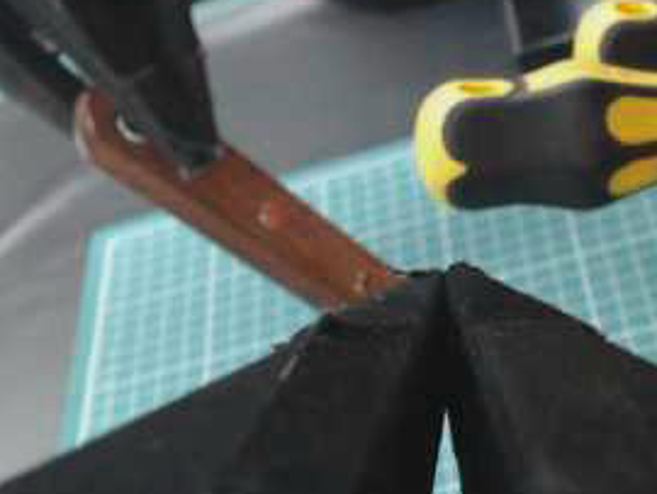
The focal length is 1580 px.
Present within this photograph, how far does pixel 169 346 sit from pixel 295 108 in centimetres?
15.2

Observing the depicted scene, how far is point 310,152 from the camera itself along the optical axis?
2.143 feet

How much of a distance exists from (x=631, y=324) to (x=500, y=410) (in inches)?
16.88

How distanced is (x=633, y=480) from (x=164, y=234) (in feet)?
1.885

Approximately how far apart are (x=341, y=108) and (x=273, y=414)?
60.0cm

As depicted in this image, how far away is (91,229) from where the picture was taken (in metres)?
0.660

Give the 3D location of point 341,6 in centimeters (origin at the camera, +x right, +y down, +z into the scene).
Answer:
(0.6, -11.2, 74.0)

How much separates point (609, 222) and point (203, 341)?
0.496ft

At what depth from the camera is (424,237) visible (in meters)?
0.577

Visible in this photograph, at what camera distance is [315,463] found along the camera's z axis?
0.230 feet

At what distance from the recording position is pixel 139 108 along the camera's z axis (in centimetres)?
37.8

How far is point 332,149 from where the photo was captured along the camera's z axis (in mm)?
650

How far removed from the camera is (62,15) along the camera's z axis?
1.215ft

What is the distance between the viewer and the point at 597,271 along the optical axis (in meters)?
0.525

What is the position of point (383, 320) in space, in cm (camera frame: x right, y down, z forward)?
(0.4, 0.5, 10.4)

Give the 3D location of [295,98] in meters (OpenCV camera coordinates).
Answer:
(-0.014, -0.065, 0.691)

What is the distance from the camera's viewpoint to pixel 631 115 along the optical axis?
361 millimetres

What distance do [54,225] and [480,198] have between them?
336 millimetres
